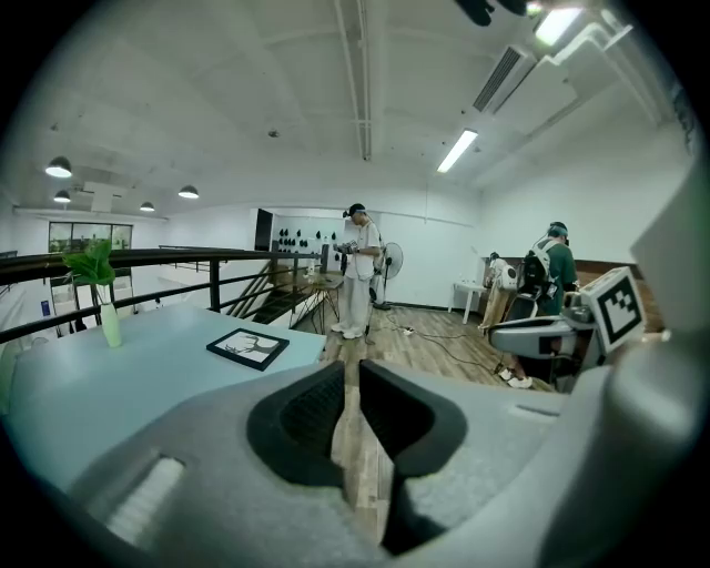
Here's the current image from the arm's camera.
Which is farther out, the spot at pixel [290, 315] or the spot at pixel [434, 293]?
1: the spot at pixel [434, 293] 2: the spot at pixel [290, 315]
1

By what amount is the spot at pixel [287, 148] deeper than the spot at pixel [407, 348]?
1: 4.3 feet 2: 9.3 feet
1

Estimate, in the real 3D scene, the distance from the spot at pixel [434, 293] to the spot at pixel [290, 315].
1: 10.4 feet 2: 6.0 feet
1

Estimate the camera's range to the spot at pixel [399, 217].
1: 60.0 feet 2: 34.9 feet 3: 20.3 feet 4: 11.8 feet
4

Tell me the distance between the spot at pixel [399, 217] and the spot at pixel [287, 148].
1: 10.5 feet 2: 5.6 feet 3: 19.9 feet 4: 37.7 feet
1

